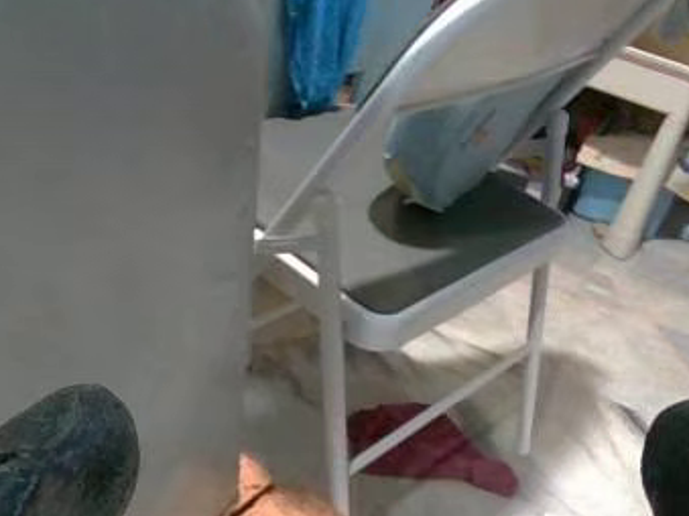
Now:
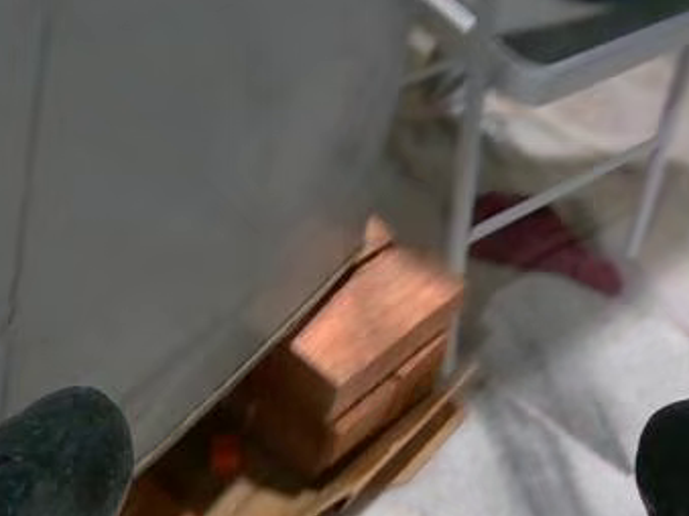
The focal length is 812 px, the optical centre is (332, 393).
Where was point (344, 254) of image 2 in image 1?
[216, 511]
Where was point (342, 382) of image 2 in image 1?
out of view
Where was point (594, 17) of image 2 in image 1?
[438, 260]
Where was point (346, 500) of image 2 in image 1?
out of view
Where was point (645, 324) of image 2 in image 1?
out of view
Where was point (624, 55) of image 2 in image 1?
[472, 290]
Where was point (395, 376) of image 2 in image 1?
out of view
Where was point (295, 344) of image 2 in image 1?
out of view
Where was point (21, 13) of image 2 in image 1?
out of view
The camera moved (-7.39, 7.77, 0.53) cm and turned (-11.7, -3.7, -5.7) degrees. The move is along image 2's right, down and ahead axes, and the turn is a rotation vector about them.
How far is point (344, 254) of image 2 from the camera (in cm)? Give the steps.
Same point in image 1: (216, 511)
Lens distortion: small
With the camera's turn undone = (216, 511) rotated by (11.7, 3.7, 5.7) degrees = (267, 335)
Shift in y = 335 - 254 = 81 px
Pixels from centre = 335 - 393 = -58 px
Depth = (focal length * move down - pixels from centre * move ahead) / shift = (812 * 7.77 - (-58) * 0.53) / 81 = (6309.24 - (-30.74)) / 81 = 6339.98 / 81 = 78.3 cm
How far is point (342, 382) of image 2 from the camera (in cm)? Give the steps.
Same point in image 1: out of view, so can't triangulate
Estimated depth: about 75.3 cm
